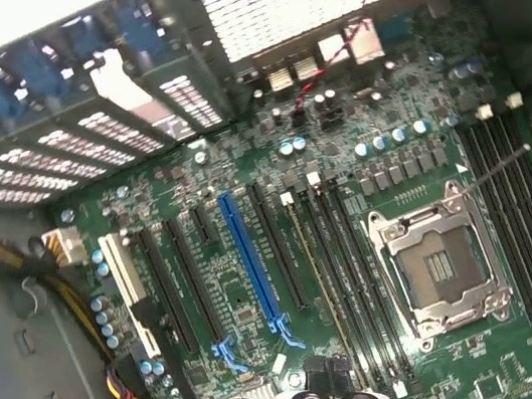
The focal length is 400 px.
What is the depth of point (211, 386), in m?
0.277
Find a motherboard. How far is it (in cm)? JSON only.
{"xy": [372, 221], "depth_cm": 26.9}
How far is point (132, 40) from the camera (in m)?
0.148
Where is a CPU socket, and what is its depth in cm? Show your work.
Location: (436, 253)
Opposite edges: (418, 210), (464, 323)
Size in the image = sqrt((464 - 418)**2 + (323 - 210)**2) = 122 px
Physical size ~ 8.3 cm
Distance = focal length * physical size / size in the image = 400 * 8.3 / 122 = 27.2 cm
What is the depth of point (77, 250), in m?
0.263
